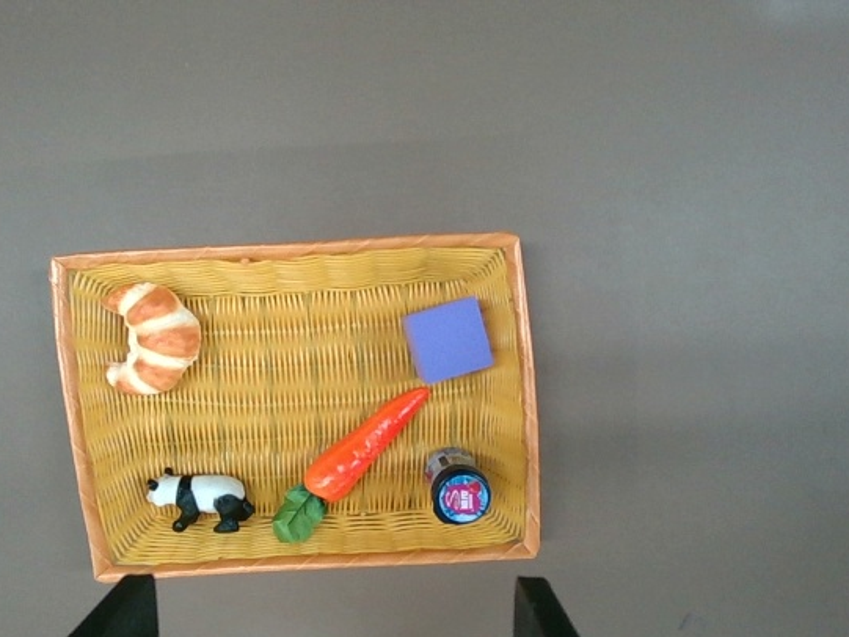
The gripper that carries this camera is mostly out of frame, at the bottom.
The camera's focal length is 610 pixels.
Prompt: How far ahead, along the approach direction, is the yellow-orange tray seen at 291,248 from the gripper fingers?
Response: roughly 35.6 centimeters

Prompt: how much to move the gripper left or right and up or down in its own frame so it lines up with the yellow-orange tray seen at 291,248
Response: left 5.9 centimeters, up 14.4 centimeters

